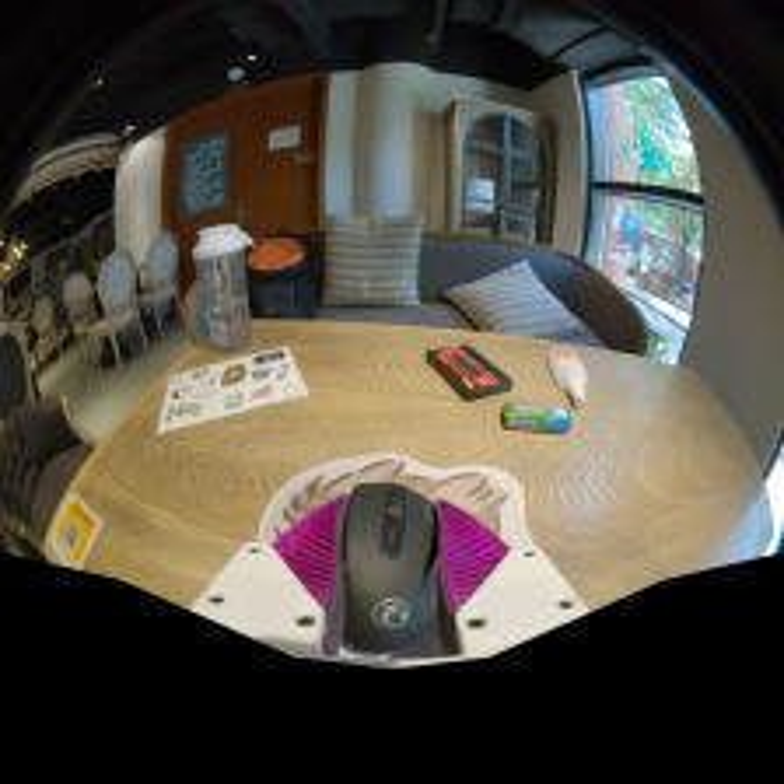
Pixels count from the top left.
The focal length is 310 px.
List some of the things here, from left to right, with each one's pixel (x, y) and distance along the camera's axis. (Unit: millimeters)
- white chair: [162, 257]; 2099 mm
- white chair: [197, 323]; 1016 mm
- clear water bottle: [218, 257]; 383 mm
- white sticker sheet: [257, 379]; 416 mm
- black bag: [281, 274]; 1088 mm
- striped pillow: [369, 260]; 1231 mm
- black and red box: [463, 369]; 421 mm
- wooden glass cabinet: [502, 162]; 1650 mm
- striped pillow: [512, 299]; 1135 mm
- green battery-shaped tube: [516, 414]; 334 mm
- white plastic bottle: [568, 372]; 412 mm

